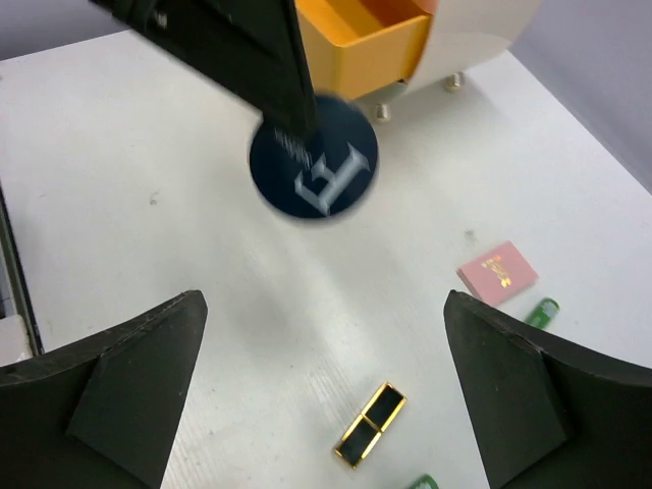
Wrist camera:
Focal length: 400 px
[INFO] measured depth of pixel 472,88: 22 inches
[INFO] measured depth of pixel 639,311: 17 inches
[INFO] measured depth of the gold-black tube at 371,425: 13 inches
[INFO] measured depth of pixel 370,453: 14 inches
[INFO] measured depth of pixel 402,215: 18 inches
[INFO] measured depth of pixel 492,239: 18 inches
